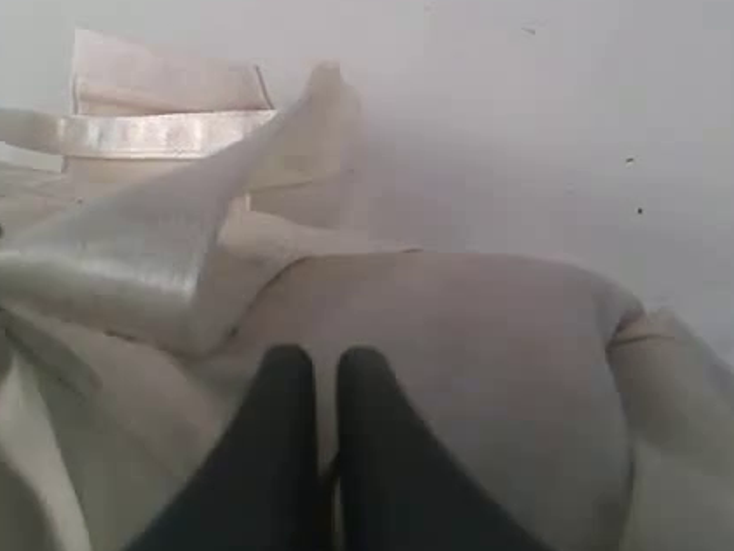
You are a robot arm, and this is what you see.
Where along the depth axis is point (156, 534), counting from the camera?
3.0 inches
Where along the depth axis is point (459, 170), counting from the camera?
14.3 inches
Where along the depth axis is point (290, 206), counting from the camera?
14.0 inches
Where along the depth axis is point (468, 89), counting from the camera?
14.8 inches
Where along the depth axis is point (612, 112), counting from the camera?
14.2 inches
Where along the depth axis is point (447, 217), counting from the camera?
14.0 inches
